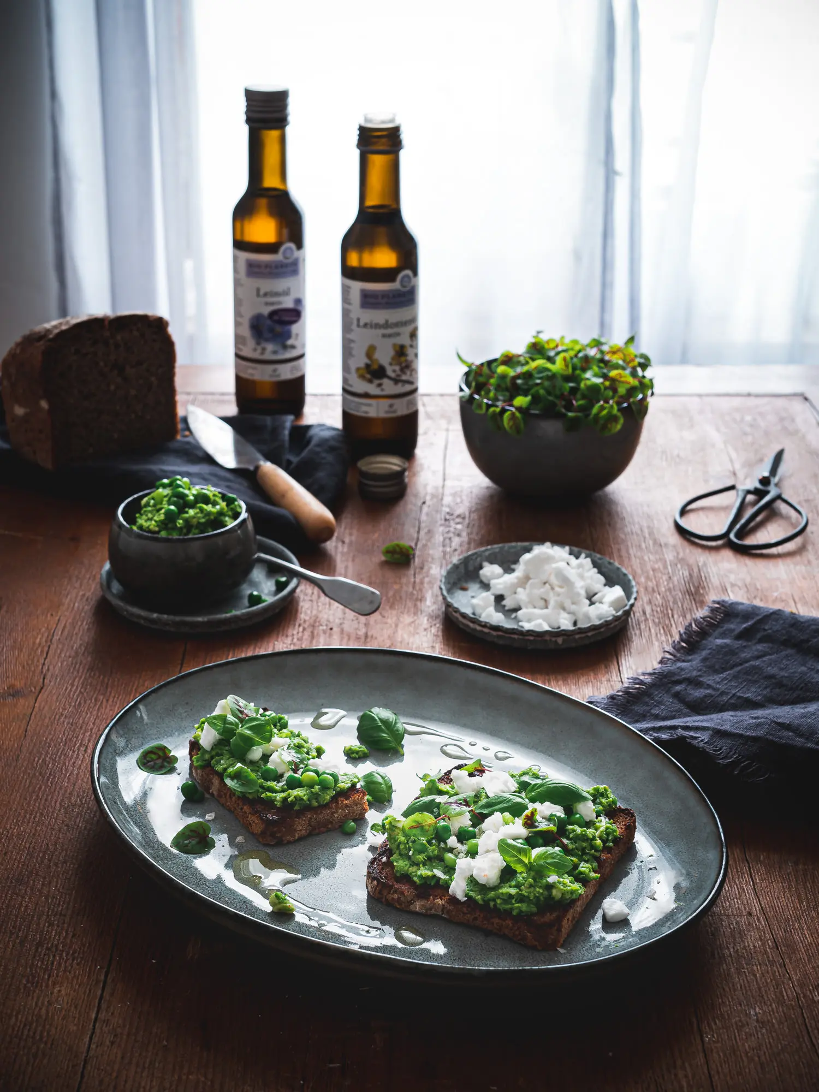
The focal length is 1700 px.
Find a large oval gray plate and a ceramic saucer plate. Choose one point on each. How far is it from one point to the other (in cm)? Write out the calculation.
Large oval gray plate: at (340, 858), depth ≈ 77.7 cm
Ceramic saucer plate: at (217, 609), depth ≈ 100.0 cm
Gap across the image ≈ 13.3 cm
Depth gap = 100.0 − 77.7 = 22.3 cm
Total distance = √(gap across the image² + depth gap²) = √(13.3² + 22.3²) = 26.0 cm
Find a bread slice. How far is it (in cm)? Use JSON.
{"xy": [491, 917], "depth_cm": 72.7}
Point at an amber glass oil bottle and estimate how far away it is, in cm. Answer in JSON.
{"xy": [381, 303], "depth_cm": 116.5}
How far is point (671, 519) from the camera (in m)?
1.152
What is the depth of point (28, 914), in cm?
75.9
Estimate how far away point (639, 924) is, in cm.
73.8
